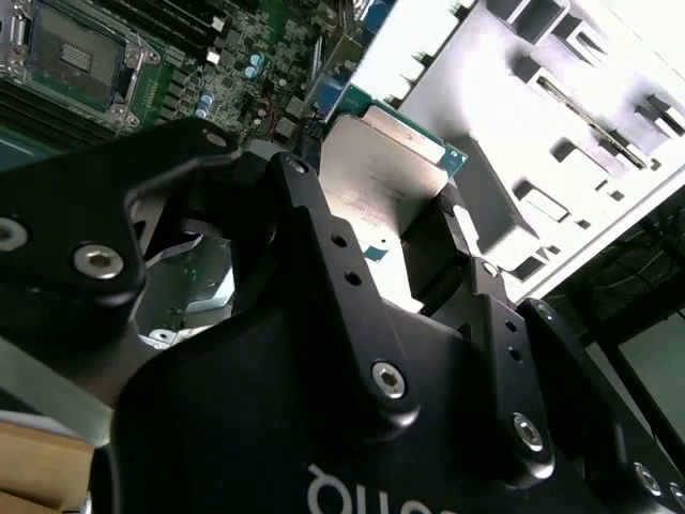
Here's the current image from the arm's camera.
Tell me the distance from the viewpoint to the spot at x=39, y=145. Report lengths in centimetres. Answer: 34.3 centimetres
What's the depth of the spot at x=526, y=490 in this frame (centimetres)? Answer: 7.4 centimetres
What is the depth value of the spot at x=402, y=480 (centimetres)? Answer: 6.4 centimetres
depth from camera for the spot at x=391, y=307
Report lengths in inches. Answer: 3.7 inches
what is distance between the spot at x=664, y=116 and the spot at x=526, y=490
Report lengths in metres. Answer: 0.373 metres
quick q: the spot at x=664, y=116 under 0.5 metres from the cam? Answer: yep
